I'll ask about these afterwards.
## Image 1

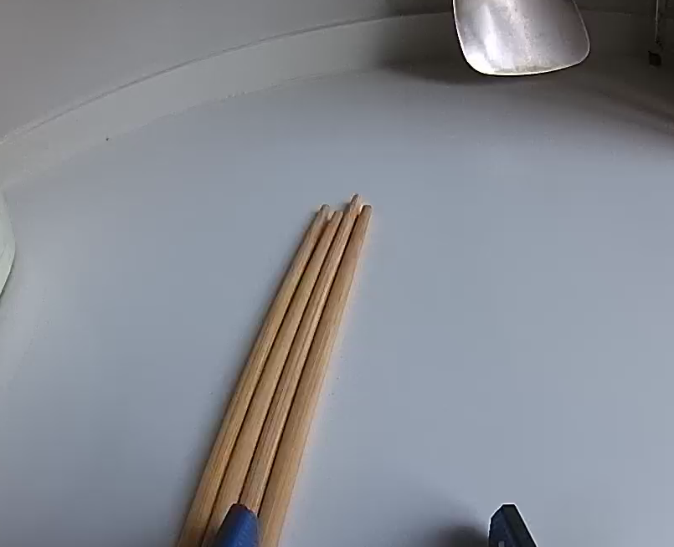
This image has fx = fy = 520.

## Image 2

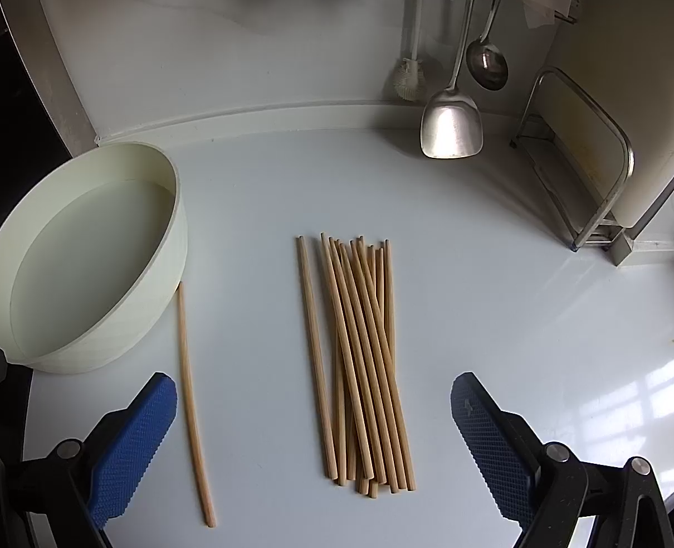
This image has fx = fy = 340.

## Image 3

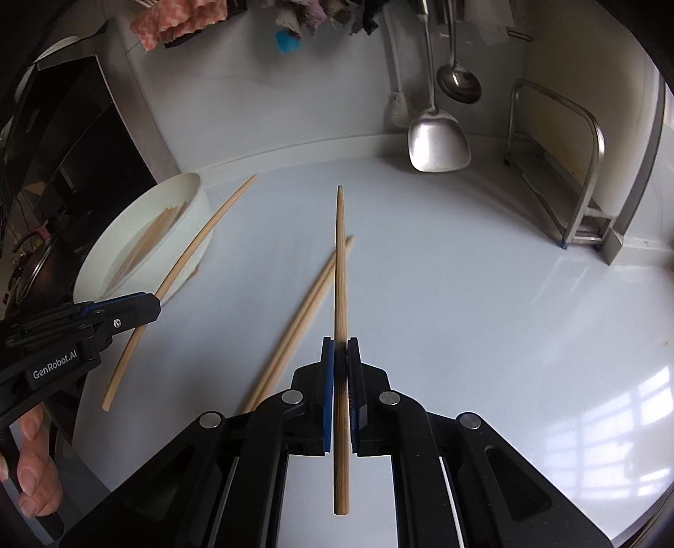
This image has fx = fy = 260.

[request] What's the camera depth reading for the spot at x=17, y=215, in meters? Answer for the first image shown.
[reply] 0.352 m.
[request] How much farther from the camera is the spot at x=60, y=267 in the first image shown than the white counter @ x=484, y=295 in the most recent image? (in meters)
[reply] 0.047 m.
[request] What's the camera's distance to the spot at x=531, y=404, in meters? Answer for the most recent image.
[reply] 0.147 m.
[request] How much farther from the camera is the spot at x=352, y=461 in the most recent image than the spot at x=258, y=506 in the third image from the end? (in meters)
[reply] 0.026 m.
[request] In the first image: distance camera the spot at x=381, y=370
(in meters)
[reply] 0.160 m.
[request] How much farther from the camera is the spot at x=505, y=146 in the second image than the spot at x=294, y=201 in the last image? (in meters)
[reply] 0.110 m.
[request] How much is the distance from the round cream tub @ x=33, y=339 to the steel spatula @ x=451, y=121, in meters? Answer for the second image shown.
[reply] 0.553 m.
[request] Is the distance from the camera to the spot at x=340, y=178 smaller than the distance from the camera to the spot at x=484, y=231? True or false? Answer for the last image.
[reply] False.
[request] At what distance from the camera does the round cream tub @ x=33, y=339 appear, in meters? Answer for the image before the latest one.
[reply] 0.254 m.
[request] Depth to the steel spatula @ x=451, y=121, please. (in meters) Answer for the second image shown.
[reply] 0.389 m.
